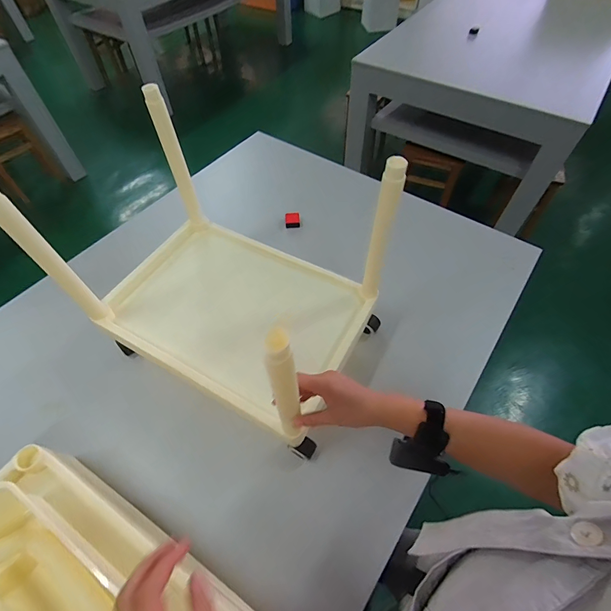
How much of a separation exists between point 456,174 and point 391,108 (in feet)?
1.514

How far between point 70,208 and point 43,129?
47.4cm

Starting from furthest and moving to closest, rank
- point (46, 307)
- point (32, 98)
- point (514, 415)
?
point (32, 98) → point (514, 415) → point (46, 307)

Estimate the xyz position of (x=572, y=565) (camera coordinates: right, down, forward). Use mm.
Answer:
(164, 160, 213)

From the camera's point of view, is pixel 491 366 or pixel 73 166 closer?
pixel 491 366

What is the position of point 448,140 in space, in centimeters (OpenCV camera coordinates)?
(69.4, -80.1, 169.0)

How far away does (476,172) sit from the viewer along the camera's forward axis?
1.715m

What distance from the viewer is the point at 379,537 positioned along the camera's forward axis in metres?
0.581

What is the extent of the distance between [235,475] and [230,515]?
0.065 m

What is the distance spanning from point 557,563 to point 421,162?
1861mm

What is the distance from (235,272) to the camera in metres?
0.749

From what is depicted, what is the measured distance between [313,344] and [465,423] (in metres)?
0.398

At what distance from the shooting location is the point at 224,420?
68.5 cm

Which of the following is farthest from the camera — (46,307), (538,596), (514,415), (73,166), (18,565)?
(73,166)

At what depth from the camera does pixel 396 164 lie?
45.8 cm

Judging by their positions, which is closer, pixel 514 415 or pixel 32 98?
pixel 514 415

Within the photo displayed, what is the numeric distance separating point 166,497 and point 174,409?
0.512 ft

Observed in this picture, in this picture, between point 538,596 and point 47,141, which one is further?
point 47,141

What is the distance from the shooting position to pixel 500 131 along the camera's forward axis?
1496 mm

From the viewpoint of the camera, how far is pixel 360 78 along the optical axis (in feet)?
5.483

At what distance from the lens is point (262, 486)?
0.641m

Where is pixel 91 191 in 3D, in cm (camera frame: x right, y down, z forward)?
(-140.2, -74.6, 228.2)

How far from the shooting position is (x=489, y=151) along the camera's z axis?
64.28 inches
